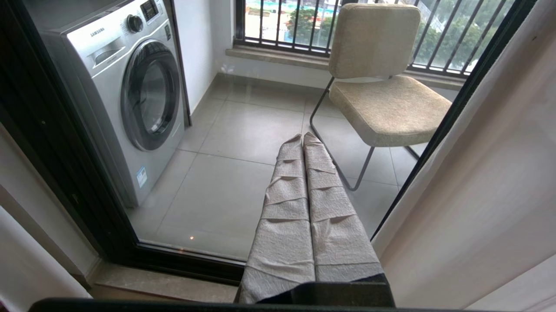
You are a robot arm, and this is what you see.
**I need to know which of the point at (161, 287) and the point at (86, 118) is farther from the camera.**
The point at (161, 287)

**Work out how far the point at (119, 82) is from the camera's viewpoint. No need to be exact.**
95 cm

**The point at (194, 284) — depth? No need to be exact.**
107 cm

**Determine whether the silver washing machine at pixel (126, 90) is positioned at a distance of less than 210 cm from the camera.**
Yep

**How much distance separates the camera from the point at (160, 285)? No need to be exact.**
106 cm

